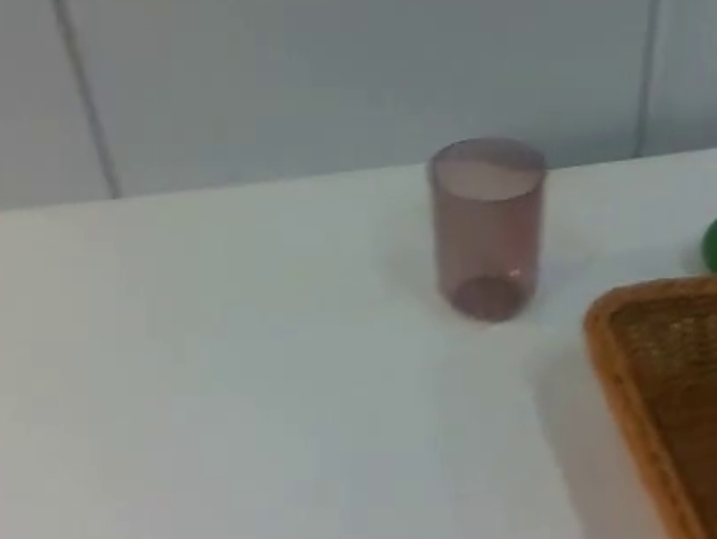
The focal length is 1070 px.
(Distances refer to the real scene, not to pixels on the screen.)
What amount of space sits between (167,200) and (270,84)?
0.119 meters

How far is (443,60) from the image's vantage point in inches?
31.77

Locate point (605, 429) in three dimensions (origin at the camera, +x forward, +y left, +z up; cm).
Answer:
(60.5, -14.1, -9.1)

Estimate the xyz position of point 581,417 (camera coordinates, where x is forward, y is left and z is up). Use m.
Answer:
(0.614, -0.129, -0.085)

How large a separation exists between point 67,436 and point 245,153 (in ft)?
0.966

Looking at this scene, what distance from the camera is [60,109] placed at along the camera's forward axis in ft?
2.623

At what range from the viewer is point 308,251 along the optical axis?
763 millimetres

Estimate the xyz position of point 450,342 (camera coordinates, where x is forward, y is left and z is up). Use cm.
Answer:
(67.5, -5.8, -4.6)

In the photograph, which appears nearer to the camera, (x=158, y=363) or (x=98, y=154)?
(x=158, y=363)

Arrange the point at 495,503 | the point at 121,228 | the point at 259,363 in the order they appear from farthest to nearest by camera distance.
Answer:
the point at 121,228, the point at 259,363, the point at 495,503

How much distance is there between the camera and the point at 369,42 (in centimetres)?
79.2

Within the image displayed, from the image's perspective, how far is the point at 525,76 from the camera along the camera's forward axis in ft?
2.693

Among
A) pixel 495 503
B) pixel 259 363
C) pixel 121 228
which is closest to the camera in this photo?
pixel 495 503

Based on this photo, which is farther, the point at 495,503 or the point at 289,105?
the point at 289,105

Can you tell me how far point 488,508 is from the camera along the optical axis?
563 millimetres

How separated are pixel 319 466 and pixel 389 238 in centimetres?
22.5

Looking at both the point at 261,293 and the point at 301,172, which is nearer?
the point at 261,293

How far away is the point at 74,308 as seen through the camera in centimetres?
72.3

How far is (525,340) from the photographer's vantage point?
672 mm

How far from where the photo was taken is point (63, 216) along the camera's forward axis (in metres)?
0.818

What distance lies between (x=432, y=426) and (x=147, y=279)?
0.245m

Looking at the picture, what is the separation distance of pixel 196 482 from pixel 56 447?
90 millimetres

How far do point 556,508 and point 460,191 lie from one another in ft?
0.709
